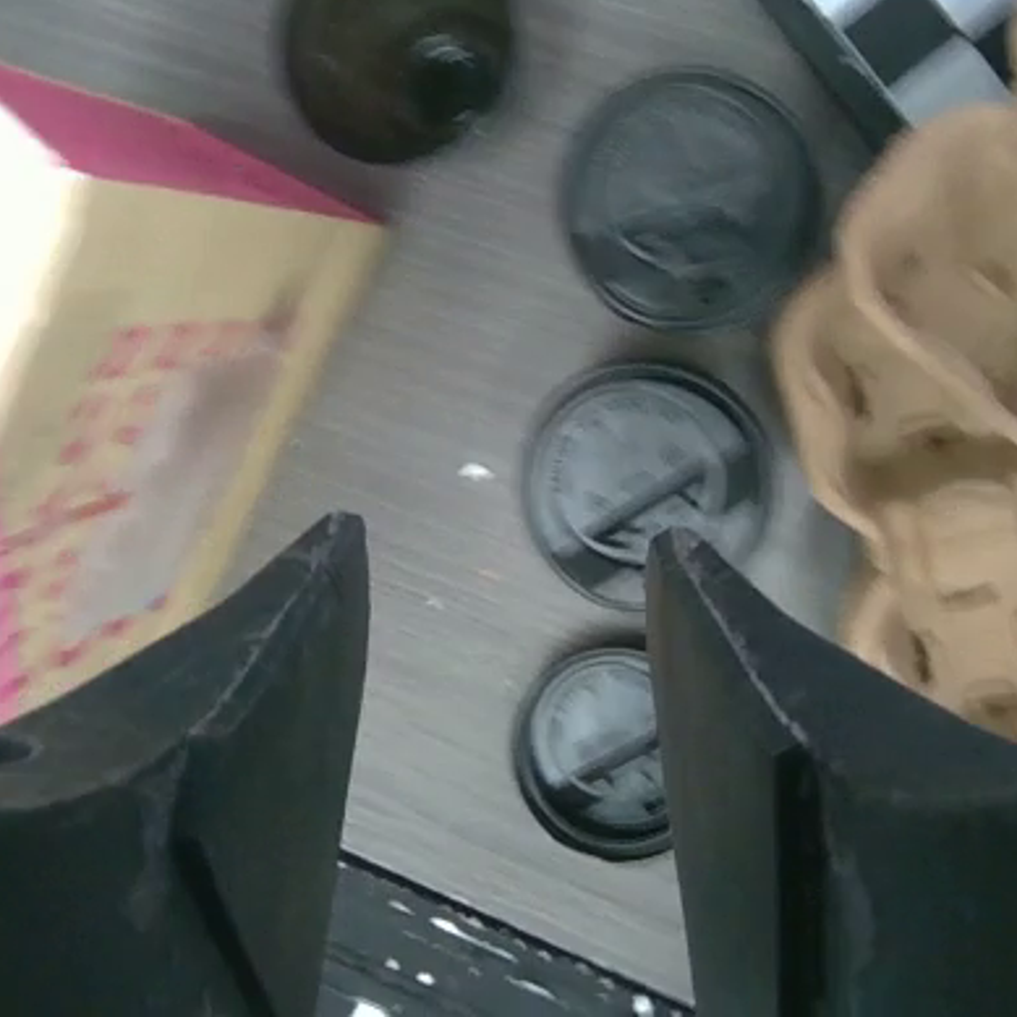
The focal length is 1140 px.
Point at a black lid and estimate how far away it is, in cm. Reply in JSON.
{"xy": [691, 207], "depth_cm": 37.9}
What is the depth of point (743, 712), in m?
0.085
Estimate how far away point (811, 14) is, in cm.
44.4
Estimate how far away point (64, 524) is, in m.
0.316
